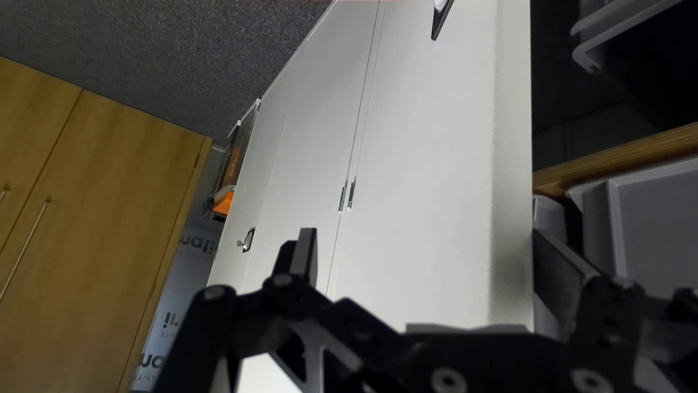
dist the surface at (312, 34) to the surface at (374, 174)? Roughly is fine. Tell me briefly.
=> Straight line: 118 cm.
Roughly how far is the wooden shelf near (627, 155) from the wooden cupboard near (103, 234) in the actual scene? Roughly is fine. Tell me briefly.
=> 282 cm
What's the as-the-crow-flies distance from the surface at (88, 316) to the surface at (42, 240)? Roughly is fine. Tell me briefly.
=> Close to 55 cm.
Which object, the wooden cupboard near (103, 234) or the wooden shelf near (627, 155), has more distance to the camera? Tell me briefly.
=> The wooden cupboard is more distant.
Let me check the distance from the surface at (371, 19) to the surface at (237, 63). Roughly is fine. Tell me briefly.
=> Looks like 120 cm.
